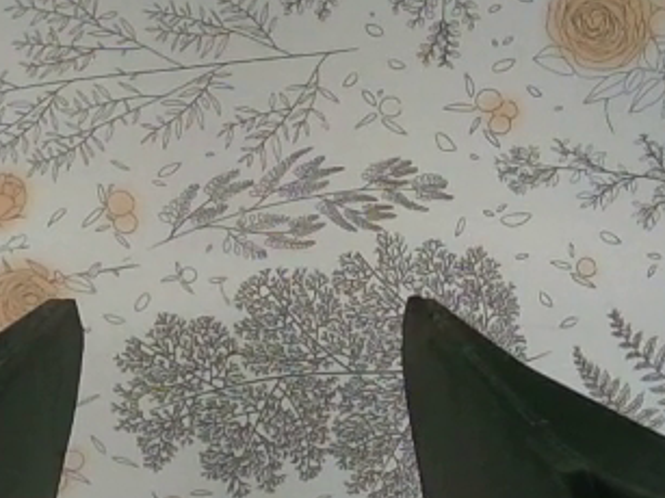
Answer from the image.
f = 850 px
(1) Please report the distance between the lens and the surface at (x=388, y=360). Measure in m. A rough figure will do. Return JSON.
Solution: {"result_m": 0.32}
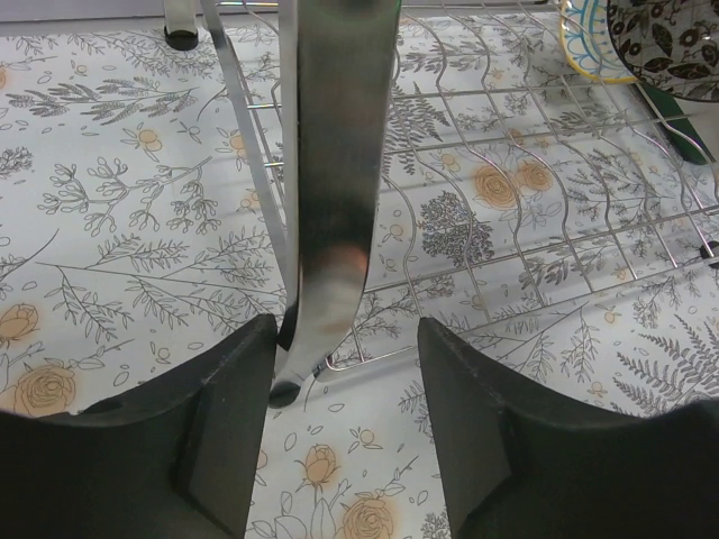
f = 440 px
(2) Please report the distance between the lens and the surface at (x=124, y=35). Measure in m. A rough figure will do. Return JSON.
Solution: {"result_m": 0.31}
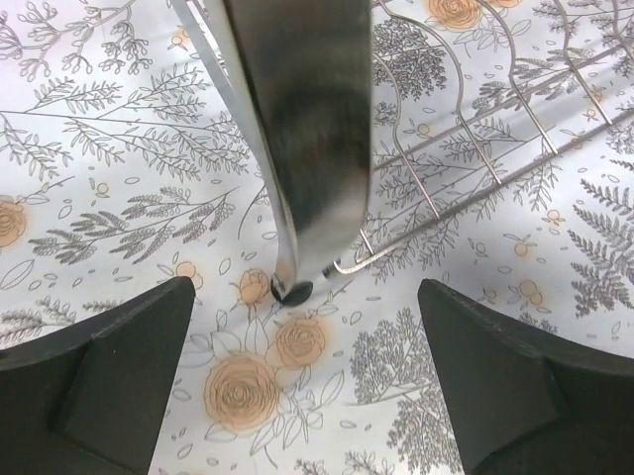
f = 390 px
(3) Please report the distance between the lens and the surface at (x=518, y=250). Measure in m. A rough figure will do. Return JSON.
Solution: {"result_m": 0.24}
